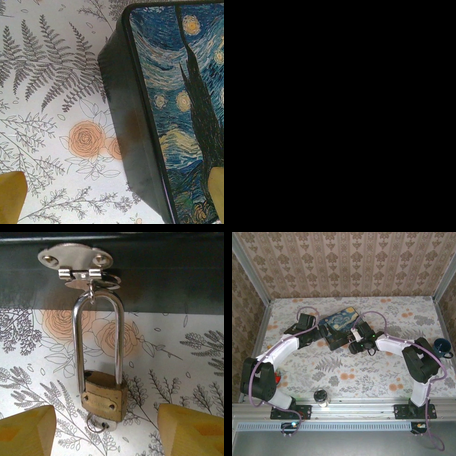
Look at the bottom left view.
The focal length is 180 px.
From the camera's viewpoint, is the clasp located at 76,257 closer in than the spot at pixel 171,280? Answer: Yes
What is the Euclidean distance between the spot at pixel 171,280 and the padlock located at 103,393? Answer: 69 mm
So how far is the spot at pixel 153,382 from the key located at 102,423? Answer: 45 mm
